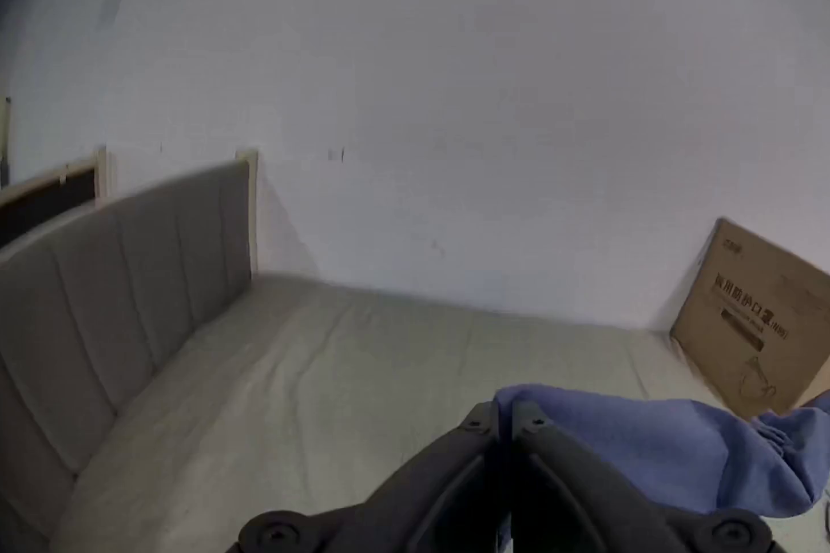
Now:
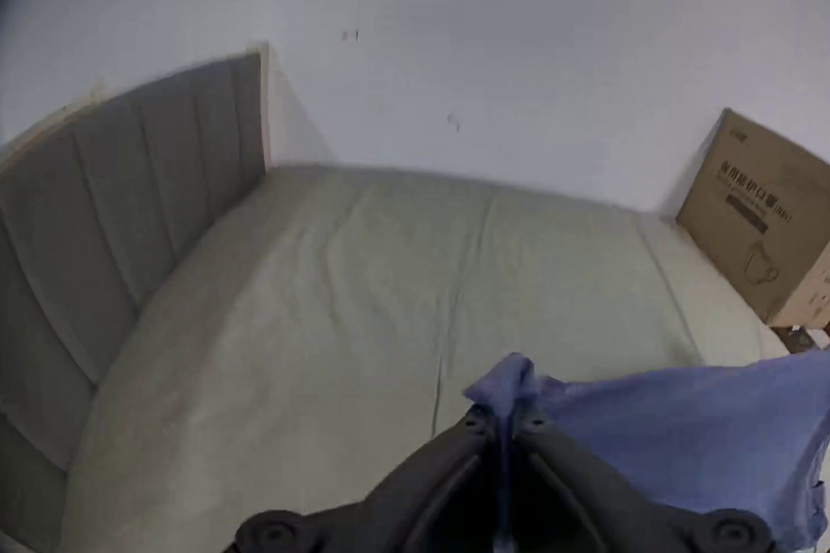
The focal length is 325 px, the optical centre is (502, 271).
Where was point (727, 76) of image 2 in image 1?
[720, 183]
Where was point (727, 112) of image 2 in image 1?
[721, 222]
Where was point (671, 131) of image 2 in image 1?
[663, 247]
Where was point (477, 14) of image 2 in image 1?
[463, 135]
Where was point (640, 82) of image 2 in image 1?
[630, 201]
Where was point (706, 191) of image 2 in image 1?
[699, 305]
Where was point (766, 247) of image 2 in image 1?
[762, 365]
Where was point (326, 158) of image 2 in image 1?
[311, 273]
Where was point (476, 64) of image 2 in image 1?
[462, 189]
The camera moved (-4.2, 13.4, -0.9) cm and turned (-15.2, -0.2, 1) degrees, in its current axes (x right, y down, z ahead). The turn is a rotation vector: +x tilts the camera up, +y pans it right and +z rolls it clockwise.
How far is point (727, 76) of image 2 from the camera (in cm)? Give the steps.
In image 1: (720, 183)
Lens distortion: too large to triangulate
Depth by eye ~ 83.6 cm
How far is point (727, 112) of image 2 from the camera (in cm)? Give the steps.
In image 1: (721, 222)
Lens distortion: too large to triangulate
Depth by eye ~ 92.7 cm
